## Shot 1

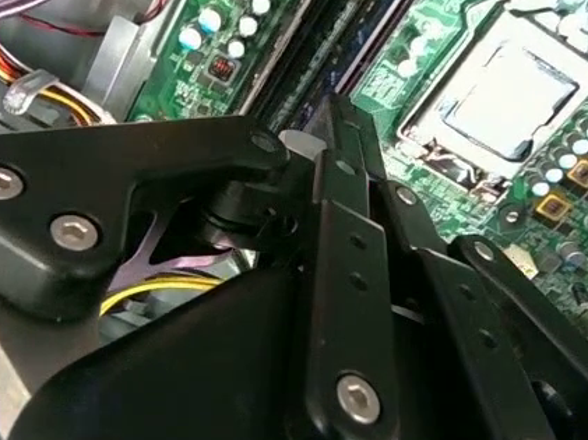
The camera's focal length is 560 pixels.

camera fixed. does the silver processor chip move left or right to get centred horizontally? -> left
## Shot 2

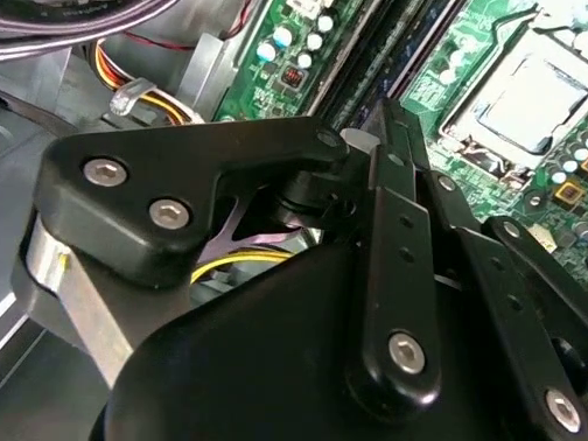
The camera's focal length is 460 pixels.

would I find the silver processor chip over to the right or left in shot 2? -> right
